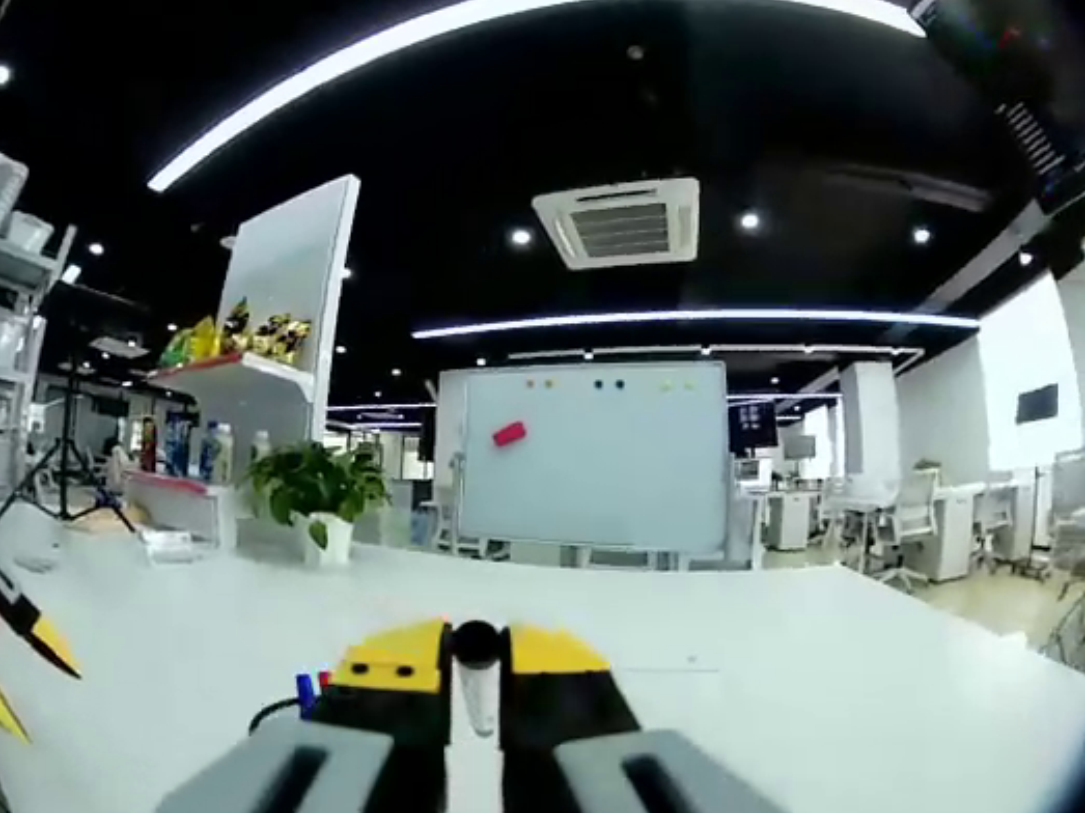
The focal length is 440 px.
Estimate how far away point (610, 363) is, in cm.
137.3
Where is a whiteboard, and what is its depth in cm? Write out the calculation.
Position in the image: (592, 455)
Edges: (582, 363), (582, 546)
Apparent size = 546 − 363 = 183 px
Actual size ≈ 59.3 cm
Depth = focal length × actual size ÷ apparent size = 440 × 59.3 ÷ 183 = 142.6 cm
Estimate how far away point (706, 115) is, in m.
1.754
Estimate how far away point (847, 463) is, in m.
4.648
